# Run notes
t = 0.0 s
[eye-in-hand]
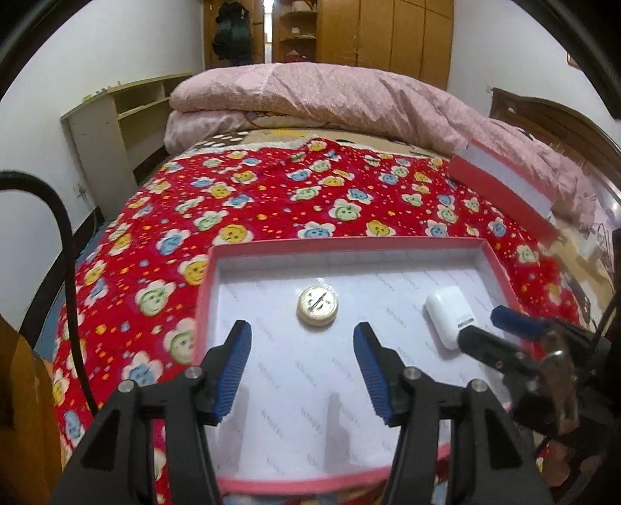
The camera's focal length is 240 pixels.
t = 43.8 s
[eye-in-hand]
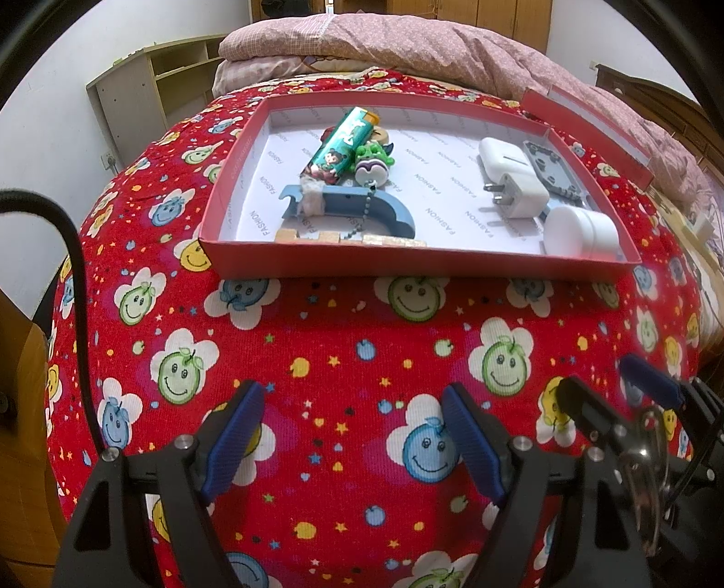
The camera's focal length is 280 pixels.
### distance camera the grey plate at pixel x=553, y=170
180 mm.

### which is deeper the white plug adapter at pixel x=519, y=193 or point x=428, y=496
The white plug adapter at pixel x=519, y=193.

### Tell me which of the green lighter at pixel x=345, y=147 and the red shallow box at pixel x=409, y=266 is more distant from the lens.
The green lighter.

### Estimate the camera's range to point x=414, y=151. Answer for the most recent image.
198 mm.

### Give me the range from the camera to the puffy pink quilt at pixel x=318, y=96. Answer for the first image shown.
549 mm.

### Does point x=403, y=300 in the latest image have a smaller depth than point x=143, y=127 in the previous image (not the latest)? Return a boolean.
True

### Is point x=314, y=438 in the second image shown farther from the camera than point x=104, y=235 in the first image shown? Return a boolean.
False

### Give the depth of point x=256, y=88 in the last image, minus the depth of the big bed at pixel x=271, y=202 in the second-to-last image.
118 mm.

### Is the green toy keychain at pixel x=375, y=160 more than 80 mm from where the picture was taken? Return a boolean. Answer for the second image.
True

